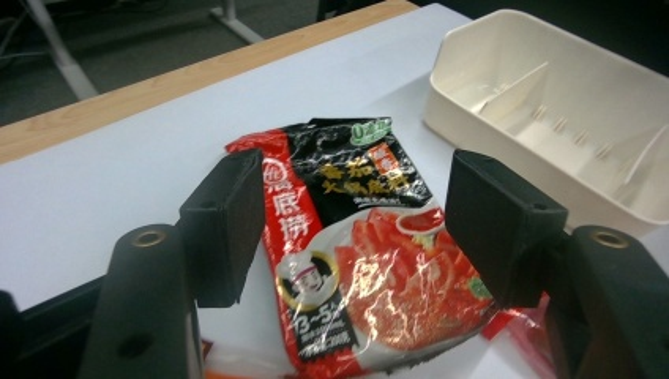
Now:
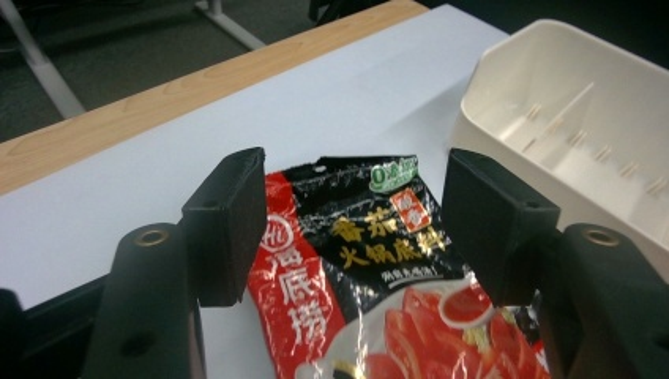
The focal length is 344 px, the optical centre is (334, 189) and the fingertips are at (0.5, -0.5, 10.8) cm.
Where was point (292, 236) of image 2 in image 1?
[286, 174]
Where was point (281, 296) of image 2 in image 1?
[274, 210]
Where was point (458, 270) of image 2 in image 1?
[418, 202]
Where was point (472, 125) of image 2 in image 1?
[445, 98]
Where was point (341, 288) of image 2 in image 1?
[321, 205]
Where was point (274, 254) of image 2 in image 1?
[270, 185]
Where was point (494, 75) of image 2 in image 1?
[460, 54]
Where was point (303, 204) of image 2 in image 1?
[295, 152]
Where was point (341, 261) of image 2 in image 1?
[322, 189]
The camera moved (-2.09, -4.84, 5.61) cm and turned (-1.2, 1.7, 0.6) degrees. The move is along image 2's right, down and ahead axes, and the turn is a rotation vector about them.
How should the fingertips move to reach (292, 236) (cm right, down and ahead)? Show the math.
Same point in image 1: (286, 174)
Lens distortion: small
Corrected for the turn = (286, 174) rotated by (1.2, -1.7, -0.6) degrees = (275, 167)
Parallax in y = 167 − 236 = -69 px
Pixels from centre = 167 − 189 = -22 px
Depth = (focal length × move down − pixels from centre × move ahead) ÷ parallax = (344 × (-4.84) − (-22) × 5.61) ÷ (-69) = (-1664.96 − (-123.42)) ÷ (-69) = -1541.54 ÷ (-69) = 22.3 cm
Right of the camera = (x − centre x) × depth ÷ focal length = (292 − 334) × 22.3 ÷ 344 = -2.7 cm
Down from the camera = (y − centre y) × depth ÷ focal length = (236 − 189) × 22.3 ÷ 344 = 3.0 cm
Offset = (right, down, depth) − fingertips = (-2.7, 3.0, 22.3) − (0.5, -0.5, 10.8) = (-3.2, 3.5, 11.5) cm
Between the fingers? no
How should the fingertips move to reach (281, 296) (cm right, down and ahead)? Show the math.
Same point in image 1: (274, 210)
Lens distortion: small
Corrected for the turn = (274, 210) rotated by (1.2, -1.7, -0.6) degrees = (264, 204)
Parallax in y = 204 − 296 = -92 px
Pixels from centre = 204 − 189 = 15 px
Depth = (focal length × move down − pixels from centre × move ahead) ÷ parallax = (344 × (-4.84) − 15 × 5.61) ÷ (-92) = (-1664.96 − 84.15) ÷ (-92) = -1749.11 ÷ (-92) = 19.0 cm
Right of the camera = (x − centre x) × depth ÷ focal length = (281 − 334) × 19.0 ÷ 344 = -2.9 cm
Down from the camera = (y − centre y) × depth ÷ focal length = (296 − 189) × 19.0 ÷ 344 = 5.9 cm
Offset = (right, down, depth) − fingertips = (-2.9, 5.9, 19.0) − (0.5, -0.5, 10.8) = (-3.4, 6.4, 8.2) cm
Between the fingers? no
